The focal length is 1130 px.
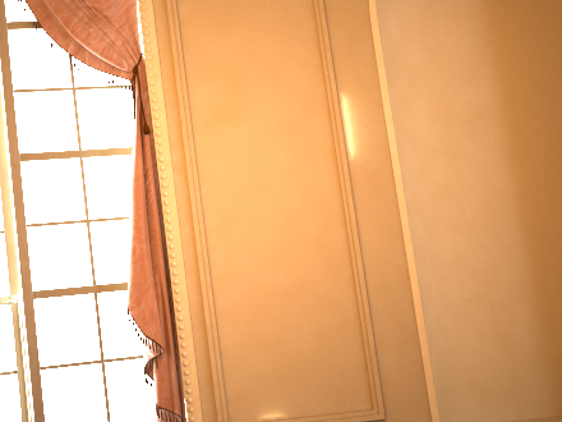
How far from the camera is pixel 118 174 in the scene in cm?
516

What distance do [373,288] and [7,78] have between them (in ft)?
6.20

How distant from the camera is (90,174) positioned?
202 inches

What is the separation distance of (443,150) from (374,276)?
0.68 meters

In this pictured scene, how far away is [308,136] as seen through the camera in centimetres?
489

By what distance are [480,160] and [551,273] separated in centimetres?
57

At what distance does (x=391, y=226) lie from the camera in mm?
4755

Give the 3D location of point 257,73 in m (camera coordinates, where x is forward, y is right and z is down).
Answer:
(4.97, -0.11, -0.60)

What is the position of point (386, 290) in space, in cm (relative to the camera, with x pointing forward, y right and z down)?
(473, 43, 33)

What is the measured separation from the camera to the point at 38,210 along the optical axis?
5009 millimetres

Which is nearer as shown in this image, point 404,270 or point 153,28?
point 404,270

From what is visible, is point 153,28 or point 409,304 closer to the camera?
point 409,304

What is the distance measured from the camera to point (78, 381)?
493 cm

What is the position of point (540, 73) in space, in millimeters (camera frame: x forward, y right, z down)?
(5016, 1128, -600)

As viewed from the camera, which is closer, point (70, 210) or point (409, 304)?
point (409, 304)

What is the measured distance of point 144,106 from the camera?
5001 millimetres

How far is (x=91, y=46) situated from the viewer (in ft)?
16.4

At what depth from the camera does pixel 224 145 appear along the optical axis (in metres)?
4.95

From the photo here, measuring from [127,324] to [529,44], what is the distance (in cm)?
217

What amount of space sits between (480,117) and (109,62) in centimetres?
167

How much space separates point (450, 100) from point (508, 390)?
1.28 meters
